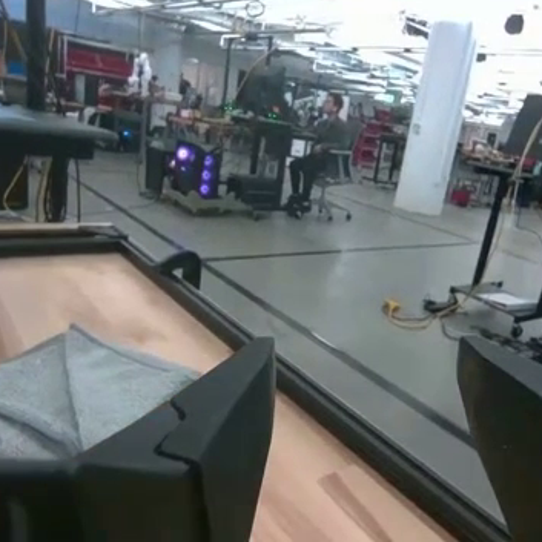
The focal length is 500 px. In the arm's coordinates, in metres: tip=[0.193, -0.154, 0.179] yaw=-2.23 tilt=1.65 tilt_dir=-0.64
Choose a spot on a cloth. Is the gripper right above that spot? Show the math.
Cloth: at (60, 396)
Spot straight below the gripper: below the picture
Error right in the picture ≈ -0.175 m
Error up in the picture ≈ 0.245 m
Picture right, in the arm's axes = (cos(yaw), sin(yaw)) = (cos(-2.23), sin(-2.23)) = (-0.612, -0.790)
Picture up, in the arm's axes = (-sin(yaw), cos(yaw)) = (0.790, -0.612)
Move = error right × picture right + error up × picture up = -0.175 × (-0.612, -0.790) + 0.245 × (0.790, -0.612) = (0.301, -0.012) m
Goal = tip + move = (0.193, -0.154) + (0.301, -0.012) = (0.494, -0.166) m
Length of the move = √(0.301² + (-0.012)²) = 0.301 m
Lined up (within 0.02 m)? 0.301 ≥ 0.02, so no
